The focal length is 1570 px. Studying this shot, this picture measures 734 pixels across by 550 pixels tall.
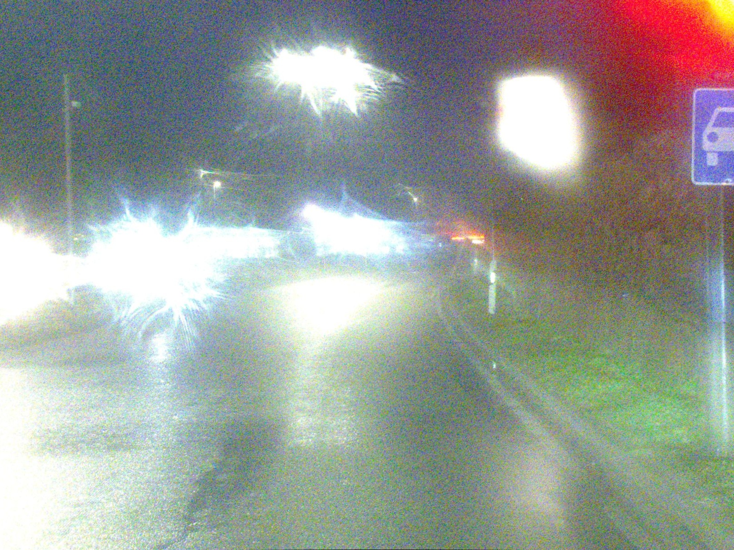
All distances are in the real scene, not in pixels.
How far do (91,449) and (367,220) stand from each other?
5941cm

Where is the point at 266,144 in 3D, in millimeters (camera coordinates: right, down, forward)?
(-4495, -5832, 70402)

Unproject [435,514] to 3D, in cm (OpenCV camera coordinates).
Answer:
(38, 134, 882)

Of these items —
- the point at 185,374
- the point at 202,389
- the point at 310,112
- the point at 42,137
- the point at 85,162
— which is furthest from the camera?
the point at 42,137

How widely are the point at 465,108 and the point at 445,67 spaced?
0.71 metres

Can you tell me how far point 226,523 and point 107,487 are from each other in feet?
4.19

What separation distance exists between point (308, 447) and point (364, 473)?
1.37 m

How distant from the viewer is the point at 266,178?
2774 inches

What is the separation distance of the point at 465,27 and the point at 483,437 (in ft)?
42.6

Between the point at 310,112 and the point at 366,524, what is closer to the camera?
the point at 366,524

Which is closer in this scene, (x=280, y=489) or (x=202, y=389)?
(x=280, y=489)

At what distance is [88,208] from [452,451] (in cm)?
2356

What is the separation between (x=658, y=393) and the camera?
44.8ft

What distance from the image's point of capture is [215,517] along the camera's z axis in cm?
882

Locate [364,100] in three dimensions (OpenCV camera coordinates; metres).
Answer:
(-0.11, -7.79, 70.39)

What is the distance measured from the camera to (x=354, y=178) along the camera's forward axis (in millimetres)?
70611

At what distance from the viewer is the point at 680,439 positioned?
35.6ft

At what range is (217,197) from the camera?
231ft

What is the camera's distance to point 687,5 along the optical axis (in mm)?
9692

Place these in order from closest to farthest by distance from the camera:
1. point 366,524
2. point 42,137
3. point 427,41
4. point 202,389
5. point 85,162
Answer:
point 366,524, point 202,389, point 427,41, point 85,162, point 42,137

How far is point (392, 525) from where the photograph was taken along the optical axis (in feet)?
27.9

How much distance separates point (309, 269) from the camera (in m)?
70.7
